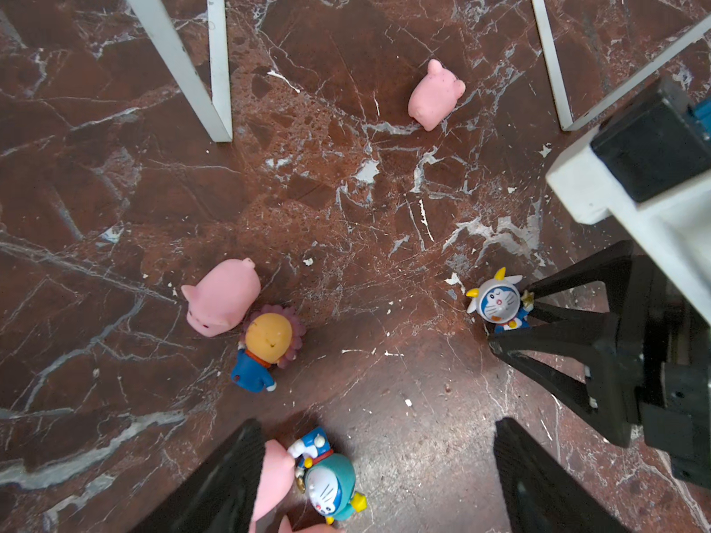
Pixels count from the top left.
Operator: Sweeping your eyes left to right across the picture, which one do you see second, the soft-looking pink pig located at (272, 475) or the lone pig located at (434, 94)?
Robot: the lone pig
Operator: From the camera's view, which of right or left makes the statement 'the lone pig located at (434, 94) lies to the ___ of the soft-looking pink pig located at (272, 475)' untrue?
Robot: left
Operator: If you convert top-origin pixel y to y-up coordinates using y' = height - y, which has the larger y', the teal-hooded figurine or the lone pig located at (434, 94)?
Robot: the lone pig
